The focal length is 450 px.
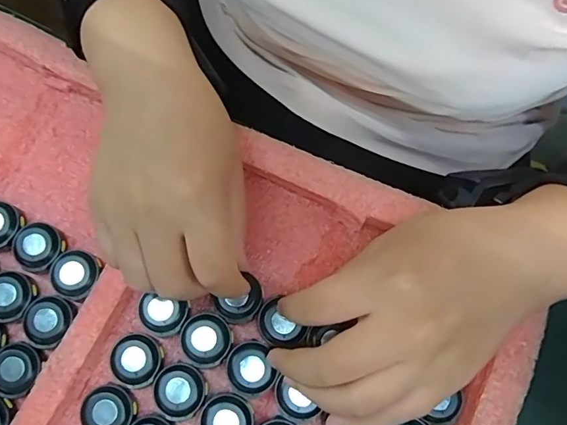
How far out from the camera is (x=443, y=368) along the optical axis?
0.198m

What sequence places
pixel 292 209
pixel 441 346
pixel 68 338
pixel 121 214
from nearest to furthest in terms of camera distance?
pixel 441 346
pixel 121 214
pixel 68 338
pixel 292 209

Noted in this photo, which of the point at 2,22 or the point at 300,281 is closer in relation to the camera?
the point at 300,281

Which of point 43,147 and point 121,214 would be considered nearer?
point 121,214

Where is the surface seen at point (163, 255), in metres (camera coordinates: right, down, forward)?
(-0.059, 0.022, 0.214)

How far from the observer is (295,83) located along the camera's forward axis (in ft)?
1.090

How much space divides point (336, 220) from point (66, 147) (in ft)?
0.604

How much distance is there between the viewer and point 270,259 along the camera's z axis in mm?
273

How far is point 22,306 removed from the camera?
25.0 cm

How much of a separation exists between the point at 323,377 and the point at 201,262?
0.077m

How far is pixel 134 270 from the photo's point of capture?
224 mm

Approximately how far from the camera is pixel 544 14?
0.213m

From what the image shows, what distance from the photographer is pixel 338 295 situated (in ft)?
0.649

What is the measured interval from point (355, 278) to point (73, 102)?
23.2cm

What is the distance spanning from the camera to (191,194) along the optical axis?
0.663ft

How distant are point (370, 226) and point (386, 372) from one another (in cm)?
10.7

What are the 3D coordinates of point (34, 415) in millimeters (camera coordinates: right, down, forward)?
(-138, 113, 230)

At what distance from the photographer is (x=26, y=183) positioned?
0.287 m

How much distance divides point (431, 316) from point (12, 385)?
22.7cm

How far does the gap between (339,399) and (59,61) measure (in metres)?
0.273

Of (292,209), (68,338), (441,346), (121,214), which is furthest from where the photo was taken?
(292,209)

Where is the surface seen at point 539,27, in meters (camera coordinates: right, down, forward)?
(0.113, -0.081, 0.217)

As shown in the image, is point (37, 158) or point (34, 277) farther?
point (37, 158)
